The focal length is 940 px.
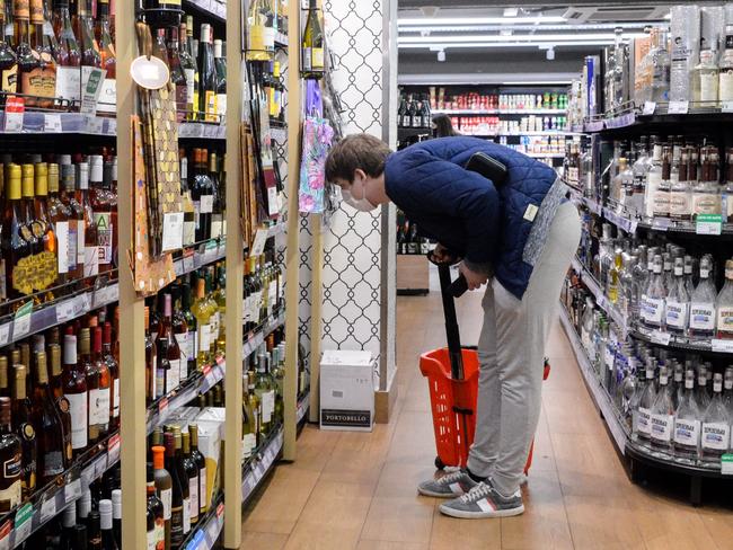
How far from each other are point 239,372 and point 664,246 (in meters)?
2.17

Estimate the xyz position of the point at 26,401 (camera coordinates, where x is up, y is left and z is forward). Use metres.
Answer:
(-0.33, 0.88, 2.43)

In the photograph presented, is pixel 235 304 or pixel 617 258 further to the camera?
pixel 617 258

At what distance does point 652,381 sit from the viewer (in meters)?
4.09

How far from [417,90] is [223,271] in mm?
11303

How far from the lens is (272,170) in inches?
135

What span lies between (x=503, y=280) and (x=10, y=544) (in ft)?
6.73

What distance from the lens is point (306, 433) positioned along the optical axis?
4.88m

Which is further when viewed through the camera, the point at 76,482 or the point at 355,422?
the point at 355,422

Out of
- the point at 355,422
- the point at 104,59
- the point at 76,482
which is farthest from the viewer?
the point at 355,422

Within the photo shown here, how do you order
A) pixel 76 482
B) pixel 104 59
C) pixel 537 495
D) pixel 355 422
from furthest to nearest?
pixel 355 422, pixel 537 495, pixel 104 59, pixel 76 482

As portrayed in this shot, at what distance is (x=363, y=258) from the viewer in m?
5.08

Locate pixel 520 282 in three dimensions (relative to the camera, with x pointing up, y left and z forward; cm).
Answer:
(-3, -57, 346)

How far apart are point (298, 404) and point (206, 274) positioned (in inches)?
51.7

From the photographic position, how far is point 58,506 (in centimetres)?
223

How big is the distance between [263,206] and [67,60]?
908 mm

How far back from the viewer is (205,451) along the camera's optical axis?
3236 millimetres

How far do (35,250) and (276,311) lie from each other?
6.95ft

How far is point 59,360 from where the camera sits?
2.48m

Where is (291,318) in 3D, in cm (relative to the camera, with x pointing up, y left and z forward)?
(-20, 34, 429)

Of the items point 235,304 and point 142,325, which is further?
point 235,304

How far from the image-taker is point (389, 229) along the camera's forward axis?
5148mm

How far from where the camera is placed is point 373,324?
16.7ft
